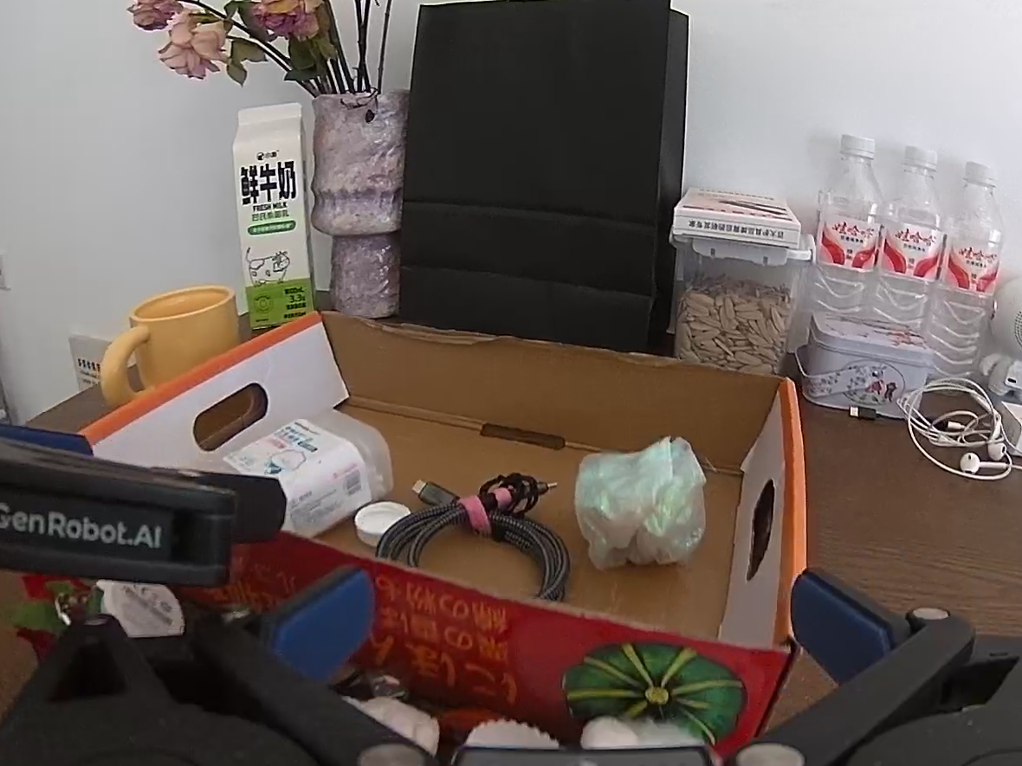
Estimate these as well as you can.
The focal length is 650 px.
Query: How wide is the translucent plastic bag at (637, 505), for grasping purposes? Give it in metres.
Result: I'd put it at 0.059 m.
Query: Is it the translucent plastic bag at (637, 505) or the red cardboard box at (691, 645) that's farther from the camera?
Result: The translucent plastic bag is further.
